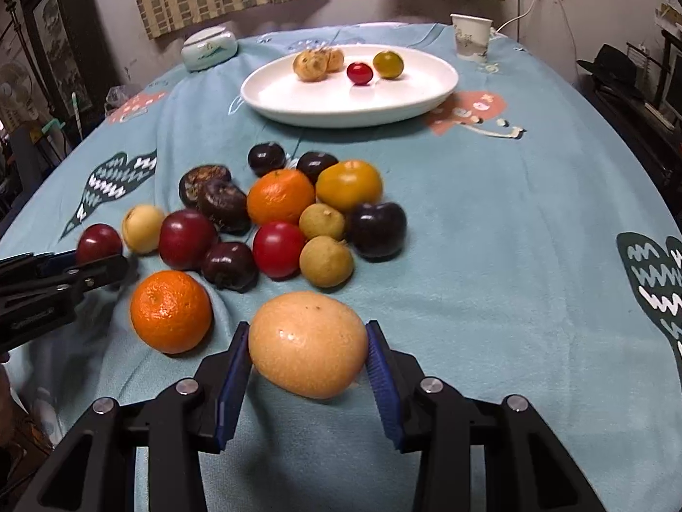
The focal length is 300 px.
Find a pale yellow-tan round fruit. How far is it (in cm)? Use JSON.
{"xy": [308, 343], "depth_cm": 9.8}
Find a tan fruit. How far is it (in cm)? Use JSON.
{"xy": [310, 65], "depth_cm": 33.2}
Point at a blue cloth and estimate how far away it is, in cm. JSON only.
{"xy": [509, 228], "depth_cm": 16.4}
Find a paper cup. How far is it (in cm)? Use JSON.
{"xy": [471, 36], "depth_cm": 33.2}
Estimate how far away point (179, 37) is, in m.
1.07
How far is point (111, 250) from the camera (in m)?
0.18
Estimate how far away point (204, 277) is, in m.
0.18
